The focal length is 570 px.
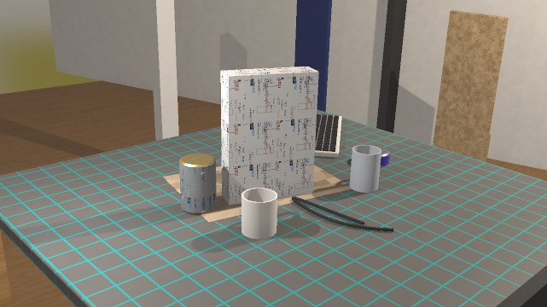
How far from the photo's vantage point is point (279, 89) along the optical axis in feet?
3.854

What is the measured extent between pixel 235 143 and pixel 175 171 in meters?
0.278

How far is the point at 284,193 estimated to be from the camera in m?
1.263

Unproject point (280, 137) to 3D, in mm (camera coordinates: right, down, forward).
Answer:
(15, -34, 1213)

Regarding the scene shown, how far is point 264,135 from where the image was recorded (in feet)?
3.926

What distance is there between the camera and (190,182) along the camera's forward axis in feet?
3.779

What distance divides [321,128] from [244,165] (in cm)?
54.4

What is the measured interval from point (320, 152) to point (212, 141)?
31.9 centimetres

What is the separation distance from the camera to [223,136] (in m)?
1.208

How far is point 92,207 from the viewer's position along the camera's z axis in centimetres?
120.3

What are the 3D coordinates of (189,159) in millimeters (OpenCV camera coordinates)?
(-171, 11, 1170)

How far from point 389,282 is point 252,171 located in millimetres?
402

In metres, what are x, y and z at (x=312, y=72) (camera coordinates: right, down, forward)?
(0.083, -0.172, 1.189)

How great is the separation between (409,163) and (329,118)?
38.8cm

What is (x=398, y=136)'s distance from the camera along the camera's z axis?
1.705m

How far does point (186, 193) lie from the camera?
1165 millimetres

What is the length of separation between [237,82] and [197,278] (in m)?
0.399

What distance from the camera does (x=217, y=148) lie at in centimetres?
155.8
